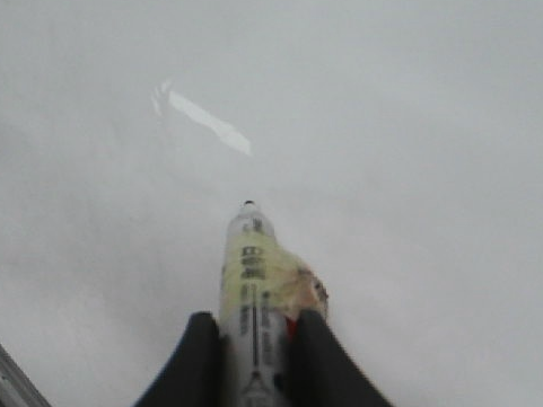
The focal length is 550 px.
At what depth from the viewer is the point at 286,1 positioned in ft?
0.697

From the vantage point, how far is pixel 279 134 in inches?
8.37

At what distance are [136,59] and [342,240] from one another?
0.402 ft

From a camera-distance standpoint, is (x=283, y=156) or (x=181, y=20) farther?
(x=181, y=20)

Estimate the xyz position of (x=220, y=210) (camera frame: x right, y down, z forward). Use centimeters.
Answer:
(-2.1, 0.3, 22.3)

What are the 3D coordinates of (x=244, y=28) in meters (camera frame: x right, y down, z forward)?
(-0.011, -0.069, 0.220)

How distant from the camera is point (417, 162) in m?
0.190

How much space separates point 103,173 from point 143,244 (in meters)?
0.039

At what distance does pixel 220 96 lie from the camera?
22.4 cm

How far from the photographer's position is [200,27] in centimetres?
22.9

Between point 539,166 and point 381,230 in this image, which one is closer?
point 539,166

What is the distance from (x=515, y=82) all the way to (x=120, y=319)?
0.598ft

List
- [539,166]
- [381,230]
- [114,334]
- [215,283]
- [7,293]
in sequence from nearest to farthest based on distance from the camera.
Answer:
[539,166] < [381,230] < [215,283] < [114,334] < [7,293]

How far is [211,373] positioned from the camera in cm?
8.9

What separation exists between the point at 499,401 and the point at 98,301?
16.8cm

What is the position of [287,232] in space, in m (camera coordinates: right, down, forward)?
(0.006, 0.011, 0.211)

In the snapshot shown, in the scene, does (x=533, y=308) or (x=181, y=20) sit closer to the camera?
(x=533, y=308)

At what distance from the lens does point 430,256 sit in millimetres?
188

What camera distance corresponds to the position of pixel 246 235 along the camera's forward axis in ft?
0.503

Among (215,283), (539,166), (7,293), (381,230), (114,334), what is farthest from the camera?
(7,293)

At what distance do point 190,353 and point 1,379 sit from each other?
22.5 cm

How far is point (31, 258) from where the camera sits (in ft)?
0.880
